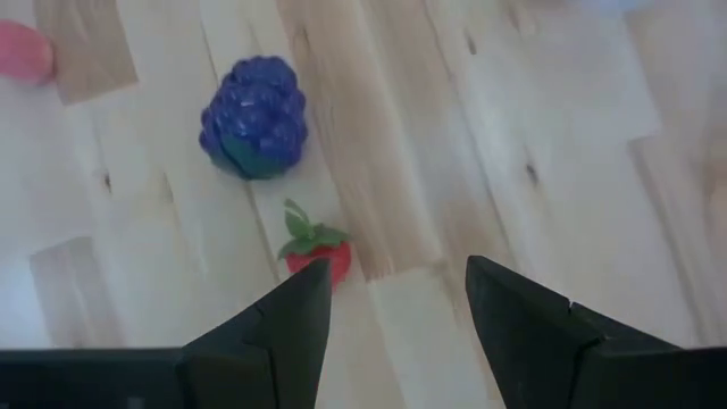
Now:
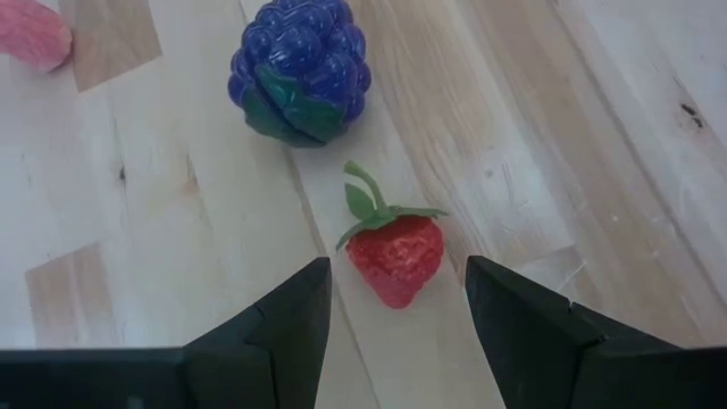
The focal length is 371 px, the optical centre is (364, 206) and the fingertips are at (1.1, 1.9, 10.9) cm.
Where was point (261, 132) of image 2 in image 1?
[224, 171]
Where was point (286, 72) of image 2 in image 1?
[243, 139]
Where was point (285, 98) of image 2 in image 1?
[242, 156]
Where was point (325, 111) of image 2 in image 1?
[271, 164]
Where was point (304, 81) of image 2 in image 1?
[256, 144]
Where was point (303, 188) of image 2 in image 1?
[256, 206]
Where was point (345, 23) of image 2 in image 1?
[290, 94]
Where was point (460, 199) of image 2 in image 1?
[370, 221]
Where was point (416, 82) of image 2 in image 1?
[345, 128]
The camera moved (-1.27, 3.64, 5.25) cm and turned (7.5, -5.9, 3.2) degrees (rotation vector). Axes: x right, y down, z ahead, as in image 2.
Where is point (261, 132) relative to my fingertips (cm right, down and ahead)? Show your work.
In image 1: (224, 171)
Lens distortion: small
With the camera's turn undone = (224, 171) rotated by (-7.5, 5.9, -3.2) degrees = (266, 227)
Disparity in y = 227 - 132 = 95 px
Pixels from centre = 227 - 206 = 21 px
Depth = (focal length × move down - pixels from centre × move ahead) / disparity = (371 × 3.64 - 21 × 5.25) / 95 = (1350.44 - 110.25) / 95 = 1240.19 / 95 = 13.1 cm
Right of the camera = (x - centre x) × depth / focal length = (261 - 364) × 13.1 / 371 = -3.6 cm
Down from the camera = (y - centre y) × depth / focal length = (132 - 206) × 13.1 / 371 = -2.6 cm
From the fingertips = (right, down, depth) - fingertips = (-3.6, -2.6, 13.1) - (1.1, 1.9, 10.9) = (-4.7, -4.5, 2.2) cm
Between the fingers? no
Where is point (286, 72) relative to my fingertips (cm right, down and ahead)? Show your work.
In image 1: (243, 139)
Lens distortion: small
With the camera's turn undone = (243, 139) rotated by (-7.5, 5.9, -3.2) degrees = (283, 195)
Disparity in y = 195 - 72 = 123 px
Pixels from centre = 195 - 206 = -11 px
Depth = (focal length × move down - pixels from centre × move ahead) / disparity = (371 × 3.64 - (-11) × 5.25) / 123 = (1350.44 - (-57.75)) / 123 = 1408.19 / 123 = 11.4 cm
Right of the camera = (x - centre x) × depth / focal length = (286 - 364) × 11.4 / 371 = -2.4 cm
Down from the camera = (y - centre y) × depth / focal length = (72 - 206) × 11.4 / 371 = -4.1 cm
From the fingertips = (right, down, depth) - fingertips = (-2.4, -4.1, 11.4) - (1.1, 1.9, 10.9) = (-3.5, -6.0, 0.5) cm
Between the fingers? no
